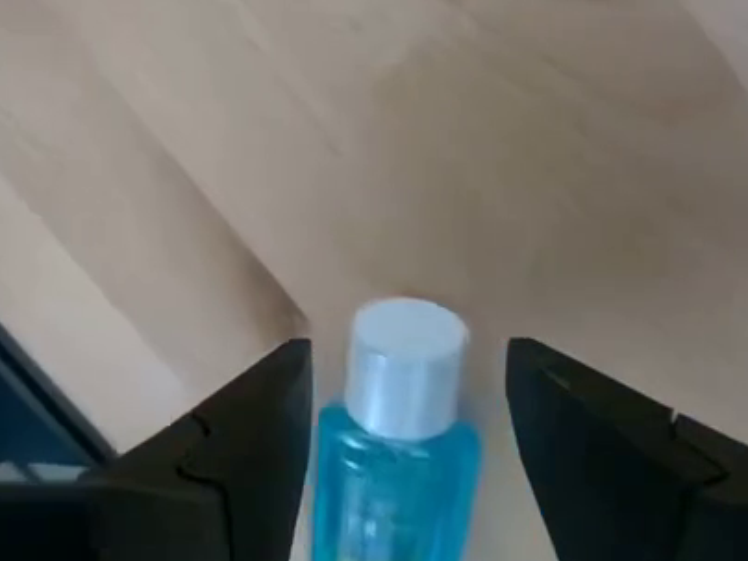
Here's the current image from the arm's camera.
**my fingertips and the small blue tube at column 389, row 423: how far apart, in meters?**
Distance is 0.013 meters.

